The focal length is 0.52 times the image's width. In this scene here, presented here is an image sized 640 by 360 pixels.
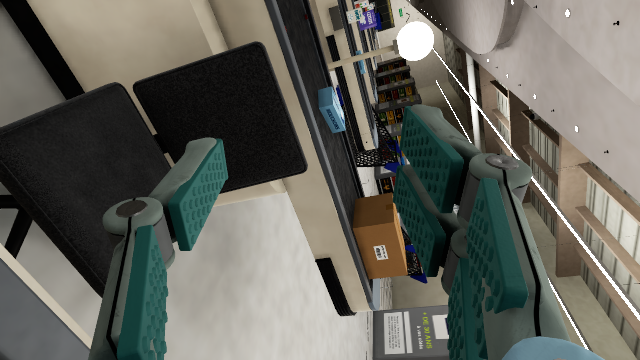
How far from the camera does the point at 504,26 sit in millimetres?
8166

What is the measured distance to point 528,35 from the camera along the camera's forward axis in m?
7.640

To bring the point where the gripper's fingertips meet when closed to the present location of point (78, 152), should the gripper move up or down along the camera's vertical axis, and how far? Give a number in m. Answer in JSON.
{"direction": "up", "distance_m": 0.065}

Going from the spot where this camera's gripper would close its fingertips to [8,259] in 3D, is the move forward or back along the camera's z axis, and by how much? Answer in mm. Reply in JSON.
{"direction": "forward", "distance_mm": 357}

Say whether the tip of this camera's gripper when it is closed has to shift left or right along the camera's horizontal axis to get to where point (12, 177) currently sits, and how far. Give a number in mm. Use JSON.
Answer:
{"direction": "left", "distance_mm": 623}

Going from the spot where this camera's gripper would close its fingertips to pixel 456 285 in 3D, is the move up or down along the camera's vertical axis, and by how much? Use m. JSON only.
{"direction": "down", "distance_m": 0.030}

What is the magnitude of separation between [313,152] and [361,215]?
0.584 meters

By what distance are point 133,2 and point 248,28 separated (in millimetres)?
370

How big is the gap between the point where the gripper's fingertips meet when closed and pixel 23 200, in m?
0.851

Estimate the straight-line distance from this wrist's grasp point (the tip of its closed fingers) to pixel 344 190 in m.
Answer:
1.655

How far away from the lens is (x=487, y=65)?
11.477 m

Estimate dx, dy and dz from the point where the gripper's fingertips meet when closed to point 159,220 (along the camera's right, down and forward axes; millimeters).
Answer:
(-41, 13, -36)

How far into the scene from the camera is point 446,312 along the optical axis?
19.302 feet

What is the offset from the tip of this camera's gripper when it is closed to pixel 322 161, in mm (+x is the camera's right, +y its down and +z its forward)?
(14, -77, 1323)

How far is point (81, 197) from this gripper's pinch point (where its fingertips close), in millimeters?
892

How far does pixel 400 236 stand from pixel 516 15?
8.271m

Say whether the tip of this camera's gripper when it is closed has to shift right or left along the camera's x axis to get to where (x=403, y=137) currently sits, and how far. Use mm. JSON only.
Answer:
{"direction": "right", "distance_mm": 36}

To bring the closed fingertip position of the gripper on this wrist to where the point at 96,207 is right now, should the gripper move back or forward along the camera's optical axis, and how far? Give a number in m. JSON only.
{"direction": "forward", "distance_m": 0.716}

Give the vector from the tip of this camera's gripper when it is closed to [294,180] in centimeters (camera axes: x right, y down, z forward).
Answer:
(-11.1, 0.4, 139.4)

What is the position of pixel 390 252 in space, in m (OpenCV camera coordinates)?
(0.380, 0.390, 1.836)
